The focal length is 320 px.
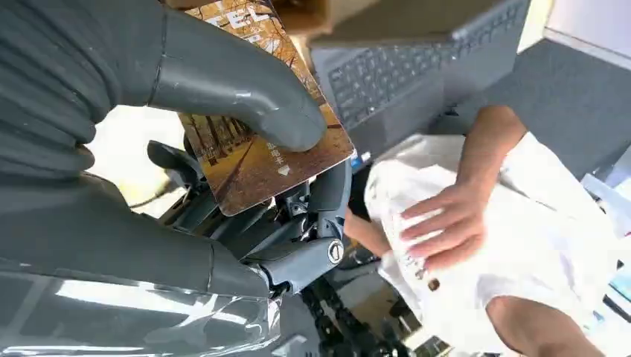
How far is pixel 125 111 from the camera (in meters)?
0.325

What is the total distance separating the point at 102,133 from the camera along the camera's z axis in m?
0.325
